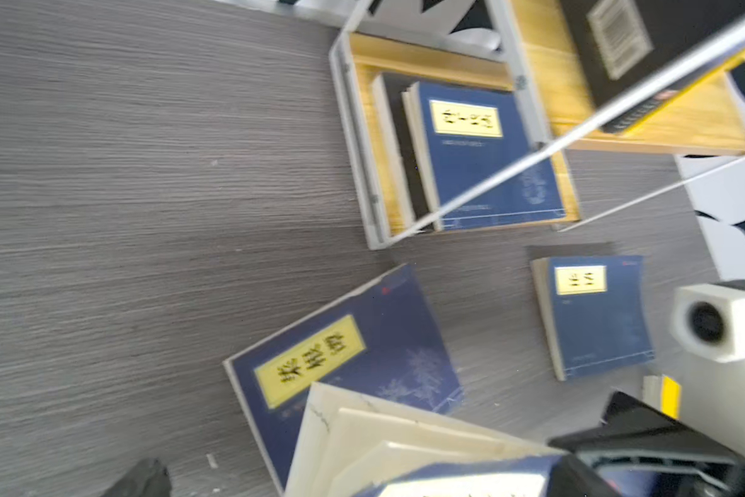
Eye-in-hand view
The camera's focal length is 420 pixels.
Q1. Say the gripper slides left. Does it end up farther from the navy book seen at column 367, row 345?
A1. Yep.

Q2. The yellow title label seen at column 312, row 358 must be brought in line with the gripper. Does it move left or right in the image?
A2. right

